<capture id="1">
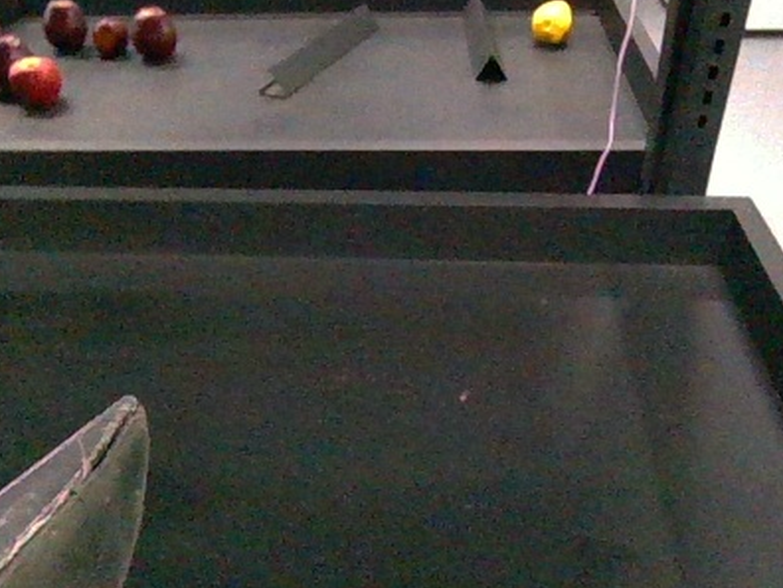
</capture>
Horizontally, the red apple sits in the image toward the left.
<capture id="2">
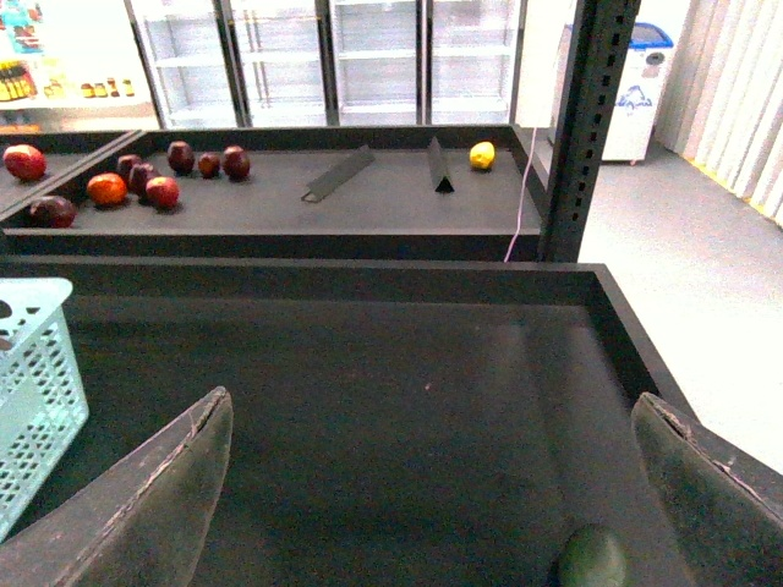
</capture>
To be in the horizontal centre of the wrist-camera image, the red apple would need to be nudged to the right.
